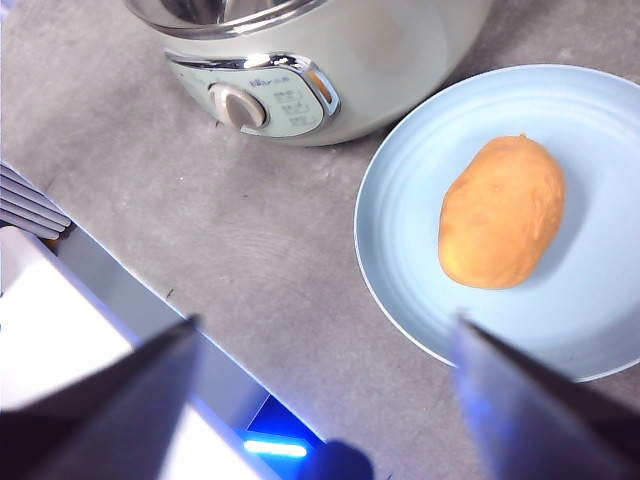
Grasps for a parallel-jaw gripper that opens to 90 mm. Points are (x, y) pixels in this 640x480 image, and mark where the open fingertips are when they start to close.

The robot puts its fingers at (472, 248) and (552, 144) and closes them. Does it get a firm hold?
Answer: No

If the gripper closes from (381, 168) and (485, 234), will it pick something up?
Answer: No

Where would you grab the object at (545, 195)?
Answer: [[440, 188], [573, 251]]

